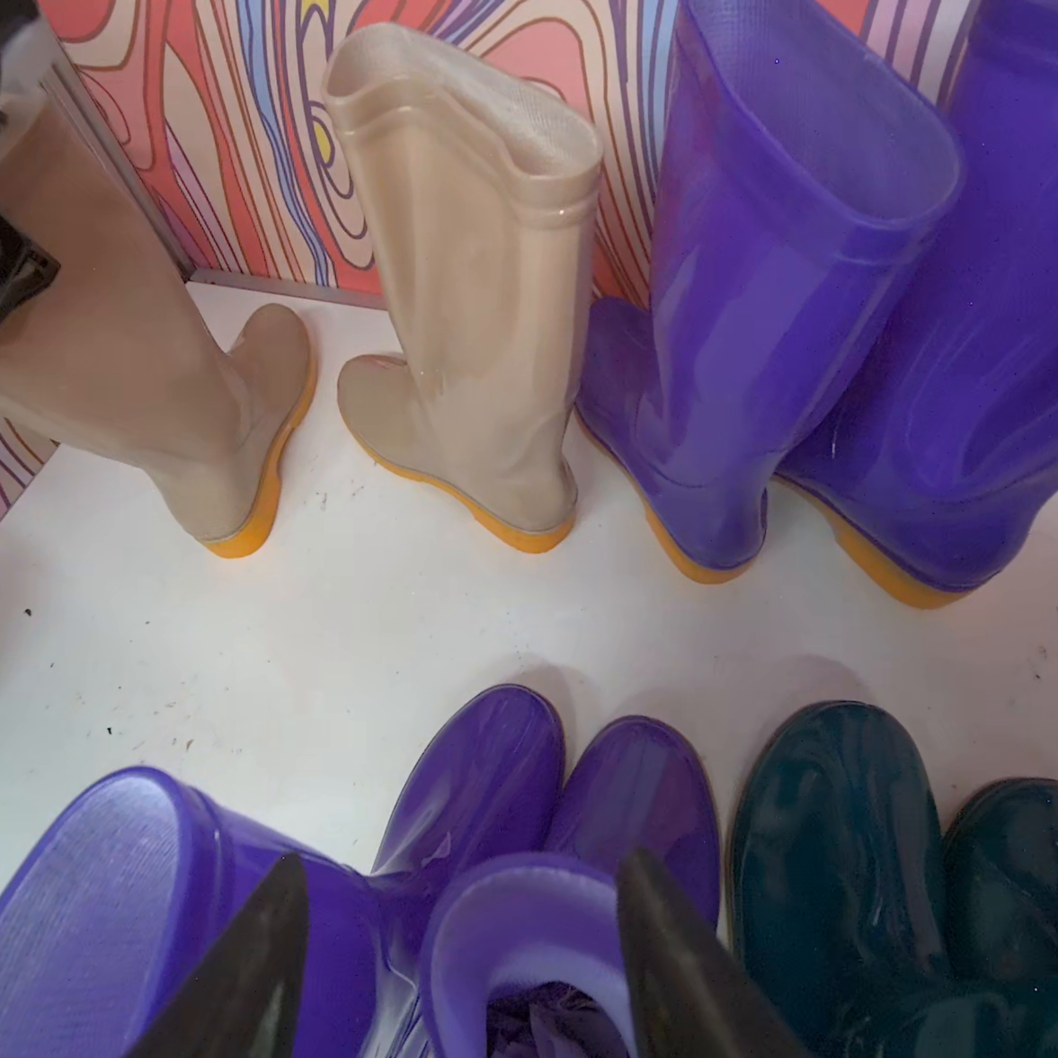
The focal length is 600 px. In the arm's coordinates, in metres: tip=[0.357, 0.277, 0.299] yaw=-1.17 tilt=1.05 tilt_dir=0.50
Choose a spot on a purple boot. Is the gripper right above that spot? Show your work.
Purple boot: at (812, 166)
Spot straight below the gripper: (556, 943)
Gap right in the image ≈ 0.106 m
Gap up in the image ≈ 0.185 m
Image right, in the arm's axes = (cos(yaw), sin(yaw)) = (cos(-1.17), sin(-1.17)) = (0.390, -0.921)
Image up, in the arm's axes = (-sin(yaw), cos(yaw)) = (0.921, 0.390)
Move = gap right * image right + gap up * image up = 0.106 * (0.390, -0.921) + 0.185 * (0.921, 0.390) = (0.212, -0.025) m
Target = tip + move = (0.357, 0.277) + (0.212, -0.025) = (0.569, 0.252) m
Length of the move = sqrt(0.212^2 + (-0.025)^2) = 0.213 m
Lined up (within 0.02 m)? 0.213 >= 0.02, so no
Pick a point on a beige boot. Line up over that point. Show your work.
Beige boot: at (470, 151)
Spot straight below the gripper: (556, 943)
Gap right in the image ≈ -0.005 m
Gap up in the image ≈ 0.254 m
Image right, in the arm's axes = (cos(yaw), sin(yaw)) = (cos(-1.17), sin(-1.17)) = (0.390, -0.921)
Image up, in the arm's axes = (-sin(yaw), cos(yaw)) = (0.921, 0.390)
Move = gap right * image right + gap up * image up = -0.005 * (0.390, -0.921) + 0.254 * (0.921, 0.390) = (0.232, 0.104) m
Target = tip + move = (0.357, 0.277) + (0.232, 0.104) = (0.589, 0.381) m
Length of the move = sqrt(0.232^2 + 0.104^2) = 0.254 m
Lined up before moving (within 0.02 m)? 0.254 >= 0.02, so no
